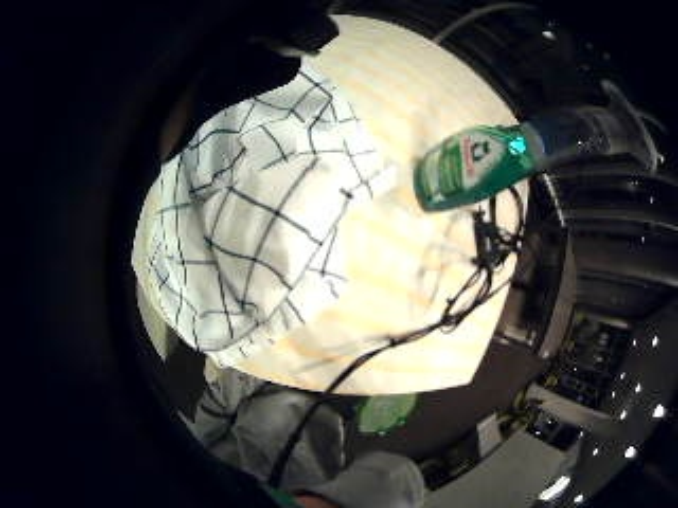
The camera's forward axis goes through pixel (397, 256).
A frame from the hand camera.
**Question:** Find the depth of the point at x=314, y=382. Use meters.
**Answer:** 0.210 meters

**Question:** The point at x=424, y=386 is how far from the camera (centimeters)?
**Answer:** 32.1 centimeters

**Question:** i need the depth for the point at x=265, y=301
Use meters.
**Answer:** 0.169 meters

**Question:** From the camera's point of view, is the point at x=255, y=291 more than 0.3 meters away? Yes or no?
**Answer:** no

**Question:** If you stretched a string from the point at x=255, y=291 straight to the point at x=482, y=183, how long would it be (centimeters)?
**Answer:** 28.0 centimeters

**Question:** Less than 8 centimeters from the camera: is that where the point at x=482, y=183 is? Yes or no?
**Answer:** no

